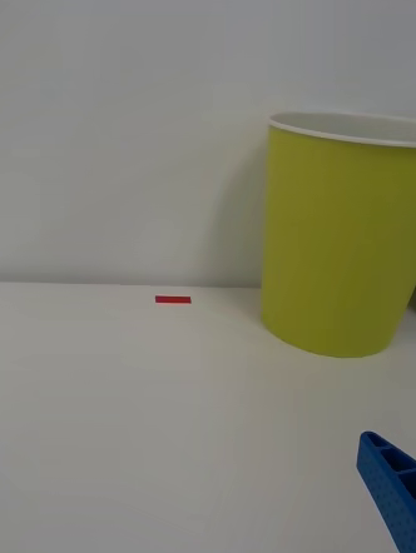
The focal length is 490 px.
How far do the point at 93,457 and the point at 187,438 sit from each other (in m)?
0.080

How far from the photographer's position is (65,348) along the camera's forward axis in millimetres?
522

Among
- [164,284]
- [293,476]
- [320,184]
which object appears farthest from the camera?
[164,284]

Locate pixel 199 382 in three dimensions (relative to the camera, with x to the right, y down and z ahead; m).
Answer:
(-0.008, 0.106, 0.485)

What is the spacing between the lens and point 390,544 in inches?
12.80

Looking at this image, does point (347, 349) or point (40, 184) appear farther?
point (40, 184)

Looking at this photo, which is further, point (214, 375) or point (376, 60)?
point (376, 60)

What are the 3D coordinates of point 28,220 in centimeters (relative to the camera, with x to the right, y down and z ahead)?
(-23.3, -7.2, 63.1)

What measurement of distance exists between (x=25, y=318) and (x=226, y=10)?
16.29 inches

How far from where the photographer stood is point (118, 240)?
0.653 meters

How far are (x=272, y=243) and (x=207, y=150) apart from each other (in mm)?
152

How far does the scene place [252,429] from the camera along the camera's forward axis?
0.425 meters

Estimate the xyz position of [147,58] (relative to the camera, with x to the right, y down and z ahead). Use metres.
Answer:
(-0.069, -0.245, 0.567)

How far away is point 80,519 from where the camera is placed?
0.325 m

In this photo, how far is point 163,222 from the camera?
0.647m

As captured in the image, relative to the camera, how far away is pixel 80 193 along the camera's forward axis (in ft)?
2.044

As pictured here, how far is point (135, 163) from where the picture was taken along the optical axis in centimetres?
61.4

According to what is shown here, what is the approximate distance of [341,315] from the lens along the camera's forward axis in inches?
20.64

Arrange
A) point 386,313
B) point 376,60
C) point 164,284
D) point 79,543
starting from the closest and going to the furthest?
point 79,543 → point 386,313 → point 376,60 → point 164,284

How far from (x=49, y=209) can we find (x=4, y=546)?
0.425m

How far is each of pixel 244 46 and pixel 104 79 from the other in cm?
16.2

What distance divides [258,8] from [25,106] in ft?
0.931
